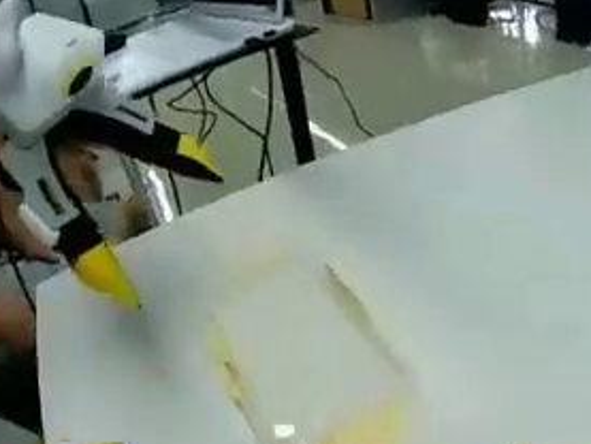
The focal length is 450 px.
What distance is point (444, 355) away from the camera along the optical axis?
280 millimetres

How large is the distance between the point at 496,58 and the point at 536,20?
1446 millimetres

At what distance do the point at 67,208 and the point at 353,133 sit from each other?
79.61 inches

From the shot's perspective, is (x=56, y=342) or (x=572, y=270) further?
(x=56, y=342)

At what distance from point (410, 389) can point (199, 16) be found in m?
0.669

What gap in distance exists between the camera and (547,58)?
286.3 cm

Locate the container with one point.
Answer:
(310, 363)

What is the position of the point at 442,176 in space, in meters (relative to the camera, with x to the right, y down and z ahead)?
(0.157, -0.050, 0.461)

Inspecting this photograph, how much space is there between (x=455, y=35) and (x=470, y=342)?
12.876 ft

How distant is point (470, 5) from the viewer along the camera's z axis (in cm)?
378.4

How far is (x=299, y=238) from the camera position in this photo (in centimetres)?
41.3

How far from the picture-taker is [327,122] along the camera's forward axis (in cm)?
233.1

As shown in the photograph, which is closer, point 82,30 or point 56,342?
point 82,30

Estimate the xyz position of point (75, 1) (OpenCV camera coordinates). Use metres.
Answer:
(-2.723, -2.728, 4.567)

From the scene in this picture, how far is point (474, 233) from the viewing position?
37.7 cm

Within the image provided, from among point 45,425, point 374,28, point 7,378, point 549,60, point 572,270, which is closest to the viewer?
point 45,425

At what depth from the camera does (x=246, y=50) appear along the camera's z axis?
511mm

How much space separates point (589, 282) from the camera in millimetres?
302
